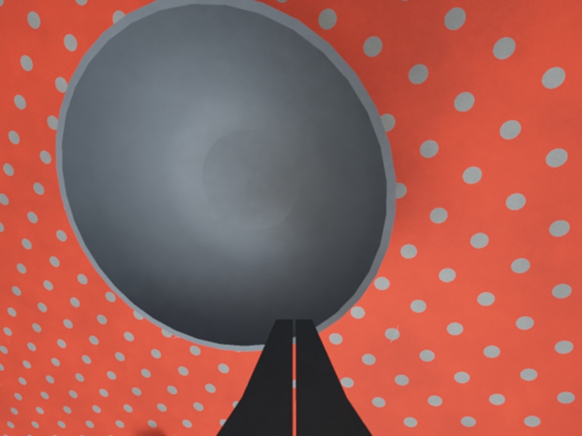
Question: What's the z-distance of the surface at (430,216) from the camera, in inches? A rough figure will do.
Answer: 6 in

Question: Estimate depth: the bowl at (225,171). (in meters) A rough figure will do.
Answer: 0.16 m

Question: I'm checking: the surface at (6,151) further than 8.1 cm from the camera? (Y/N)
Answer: Y

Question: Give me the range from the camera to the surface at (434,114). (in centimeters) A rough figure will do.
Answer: 14 cm

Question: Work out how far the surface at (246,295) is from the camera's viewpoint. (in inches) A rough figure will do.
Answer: 6 in

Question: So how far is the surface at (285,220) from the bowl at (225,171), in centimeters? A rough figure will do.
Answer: 4 cm

